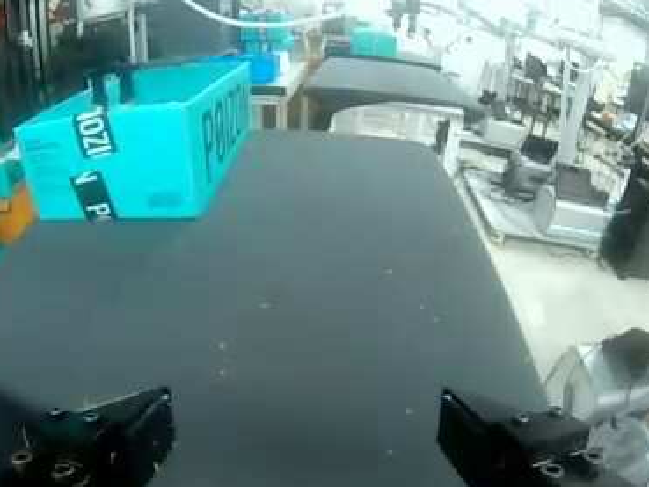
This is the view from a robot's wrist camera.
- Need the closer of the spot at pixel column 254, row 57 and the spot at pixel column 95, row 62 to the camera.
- the spot at pixel column 95, row 62
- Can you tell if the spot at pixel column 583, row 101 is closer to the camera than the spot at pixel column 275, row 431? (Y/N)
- N
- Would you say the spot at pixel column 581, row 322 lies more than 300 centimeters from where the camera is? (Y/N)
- N
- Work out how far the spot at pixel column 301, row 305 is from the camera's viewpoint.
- approximately 35.7 centimeters
